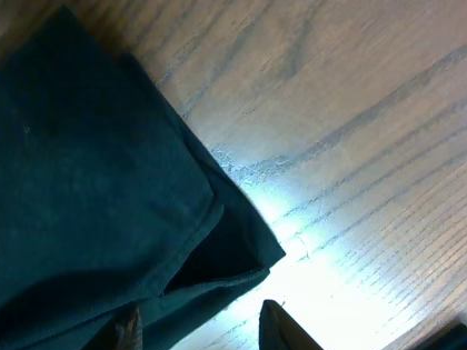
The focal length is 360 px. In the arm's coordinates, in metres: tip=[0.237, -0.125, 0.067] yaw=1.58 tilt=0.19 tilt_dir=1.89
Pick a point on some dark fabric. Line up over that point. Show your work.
Dark fabric: pixel (59, 198)
Where the gripper would land: (168, 211)
Error right in the picture: about -0.048 m
Error up in the picture: about 0.009 m
Picture right, in the arm's axes = (cos(yaw), sin(yaw)) = (cos(1.58), sin(1.58)) = (-0.009, 1.000)
Picture up, in the arm's axes = (-sin(yaw), cos(yaw)) = (-1.000, -0.009)
Move = error right * picture right + error up * picture up = -0.048 * (-0.009, 1.000) + 0.009 * (-1.000, -0.009) = (-0.009, -0.048) m
New position = tip + move = (0.237, -0.125) + (-0.009, -0.048) = (0.228, -0.173) m
Distance to move = sqrt((-0.009)^2 + (-0.048)^2) = 0.049 m
Lined up before moving (within 0.02 m)? 0.049 >= 0.02, so no
